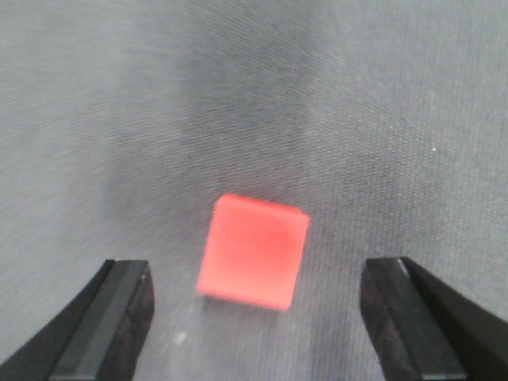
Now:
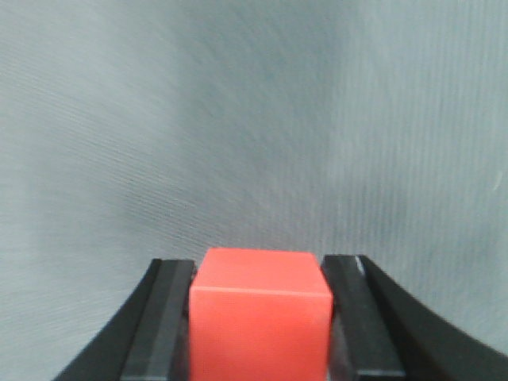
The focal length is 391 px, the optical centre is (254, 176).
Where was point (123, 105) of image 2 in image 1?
[141, 60]
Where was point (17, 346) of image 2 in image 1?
[35, 259]
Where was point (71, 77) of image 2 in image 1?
[100, 35]
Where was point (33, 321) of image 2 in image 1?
[52, 238]
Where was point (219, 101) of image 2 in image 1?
[219, 62]
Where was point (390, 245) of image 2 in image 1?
[349, 185]
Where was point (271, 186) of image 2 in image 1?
[257, 133]
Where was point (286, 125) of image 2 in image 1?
[271, 85]
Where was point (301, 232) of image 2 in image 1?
[279, 172]
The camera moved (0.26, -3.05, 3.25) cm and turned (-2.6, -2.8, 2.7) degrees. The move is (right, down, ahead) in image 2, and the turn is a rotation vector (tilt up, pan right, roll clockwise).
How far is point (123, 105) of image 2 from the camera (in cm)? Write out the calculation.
In image 1: (141, 60)
Lens distortion: small
With the camera's turn undone = (141, 60) rotated by (2.6, 2.8, -2.7) degrees = (154, 47)
Disparity in y = 47 − 105 = -58 px
Pixels from centre = 47 − 176 = -129 px
Depth = (focal length × move down − pixels from centre × move ahead) / disparity = (391 × (-3.05) − (-129) × 3.25) / (-58) = (-1192.55 − (-419.25)) / (-58) = -773.3 / (-58) = 13.3 cm
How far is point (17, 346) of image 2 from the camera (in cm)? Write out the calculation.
In image 1: (35, 259)
Lens distortion: small
With the camera's turn undone = (35, 259) rotated by (2.6, 2.8, -2.7) degrees = (65, 248)
Disparity in y = 248 − 346 = -98 px
Pixels from centre = 248 − 176 = 72 px
Depth = (focal length × move down − pixels from centre × move ahead) / disparity = (391 × (-3.05) − 72 × 3.25) / (-98) = (-1192.55 − 234) / (-98) = -1426.55 / (-98) = 14.6 cm
